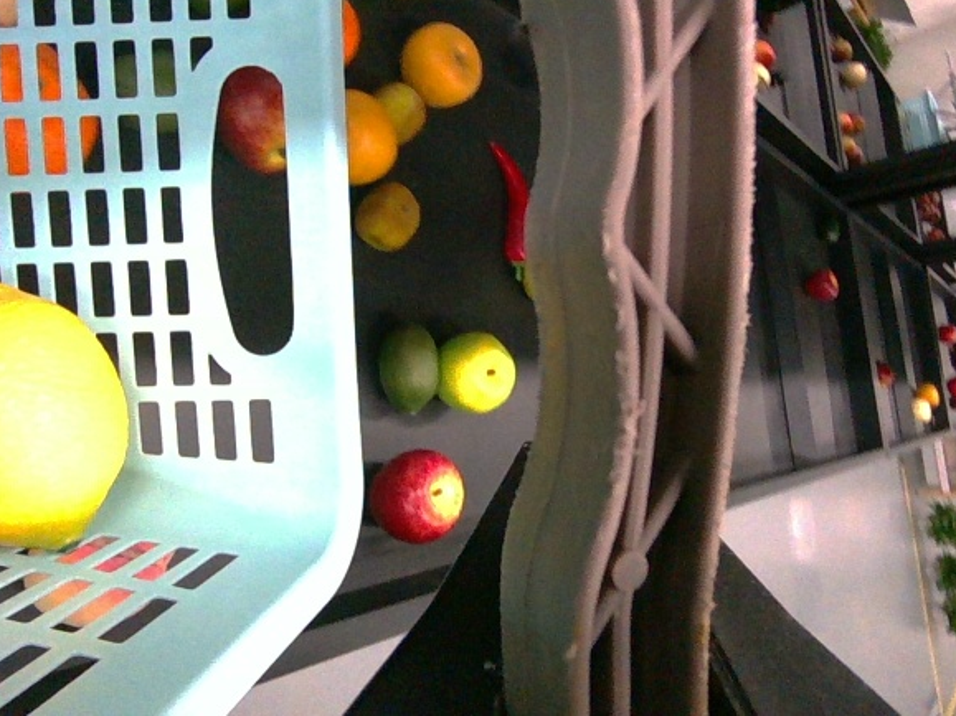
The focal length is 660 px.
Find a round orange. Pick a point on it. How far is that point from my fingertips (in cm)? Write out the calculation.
Where the fingertips would meet: at (576, 464), depth ≈ 10.2 cm
Round orange: at (372, 134), depth ≈ 53.9 cm
Forward = object depth - fingertip depth = 53.9 - 10.2 = 43.7 cm
Right of the fingertips ≈ -12.9 cm
Down from the fingertips ≈ -17.9 cm
Straight-line distance = √(forward² + right² + down²) = √(43.7² + (-12.9)² + (-17.9)²) = 49.0 cm
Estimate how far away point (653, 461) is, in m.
0.069
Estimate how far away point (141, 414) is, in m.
0.253
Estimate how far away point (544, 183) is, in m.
0.071
